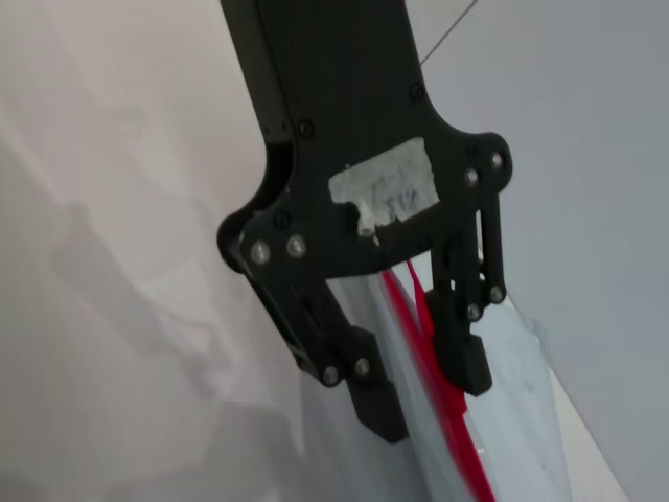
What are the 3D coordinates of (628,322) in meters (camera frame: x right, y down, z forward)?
(0.195, 0.048, 0.434)

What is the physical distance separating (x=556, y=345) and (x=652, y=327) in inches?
2.87

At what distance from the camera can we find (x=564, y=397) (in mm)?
468

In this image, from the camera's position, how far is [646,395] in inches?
16.85

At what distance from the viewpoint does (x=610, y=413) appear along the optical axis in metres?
0.447

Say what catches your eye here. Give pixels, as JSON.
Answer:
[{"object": "zipper", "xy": [460, 443]}]

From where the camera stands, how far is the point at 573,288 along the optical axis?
1.519ft

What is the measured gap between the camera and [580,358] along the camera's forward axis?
463 millimetres

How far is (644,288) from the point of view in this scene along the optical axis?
1.393 ft

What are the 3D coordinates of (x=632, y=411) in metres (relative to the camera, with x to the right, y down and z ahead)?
(0.198, 0.108, 0.435)

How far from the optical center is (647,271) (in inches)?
16.62

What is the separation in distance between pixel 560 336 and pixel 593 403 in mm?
51

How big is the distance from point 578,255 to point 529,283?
47 millimetres

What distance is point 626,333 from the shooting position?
0.436 m

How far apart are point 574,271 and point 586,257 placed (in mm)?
14
